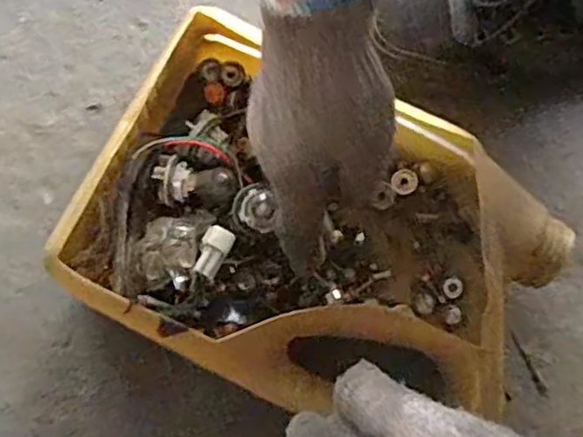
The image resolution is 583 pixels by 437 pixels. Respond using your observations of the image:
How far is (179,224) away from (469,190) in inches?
8.15

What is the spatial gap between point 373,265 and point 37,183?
0.255 metres

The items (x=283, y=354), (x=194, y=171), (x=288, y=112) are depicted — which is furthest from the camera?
(x=194, y=171)

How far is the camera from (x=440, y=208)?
0.488 metres

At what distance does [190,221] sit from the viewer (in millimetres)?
439

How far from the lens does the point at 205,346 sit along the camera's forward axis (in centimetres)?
38.3

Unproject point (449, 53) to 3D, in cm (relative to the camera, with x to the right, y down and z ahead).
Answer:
(10.8, -11.4, 47.2)

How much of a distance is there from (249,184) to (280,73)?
142 millimetres

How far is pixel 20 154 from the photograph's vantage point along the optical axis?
0.496 m

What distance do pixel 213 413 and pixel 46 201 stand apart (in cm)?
19.6

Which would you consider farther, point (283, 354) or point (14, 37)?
point (14, 37)

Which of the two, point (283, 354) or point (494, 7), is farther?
point (494, 7)

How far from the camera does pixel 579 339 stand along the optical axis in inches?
19.17

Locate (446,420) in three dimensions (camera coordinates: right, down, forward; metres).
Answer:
(0.056, 0.073, 0.245)

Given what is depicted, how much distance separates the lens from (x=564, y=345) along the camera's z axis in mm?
484

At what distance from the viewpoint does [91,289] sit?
0.375 metres

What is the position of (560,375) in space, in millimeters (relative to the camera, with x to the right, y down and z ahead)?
(186, 109, 478)

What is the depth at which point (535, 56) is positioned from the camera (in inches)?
18.61

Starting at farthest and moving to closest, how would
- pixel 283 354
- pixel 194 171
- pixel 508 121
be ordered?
pixel 508 121 > pixel 194 171 > pixel 283 354

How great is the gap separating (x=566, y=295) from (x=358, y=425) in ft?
0.941

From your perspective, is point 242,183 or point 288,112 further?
point 242,183

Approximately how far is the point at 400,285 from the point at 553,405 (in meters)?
0.131

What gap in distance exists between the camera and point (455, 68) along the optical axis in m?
0.475
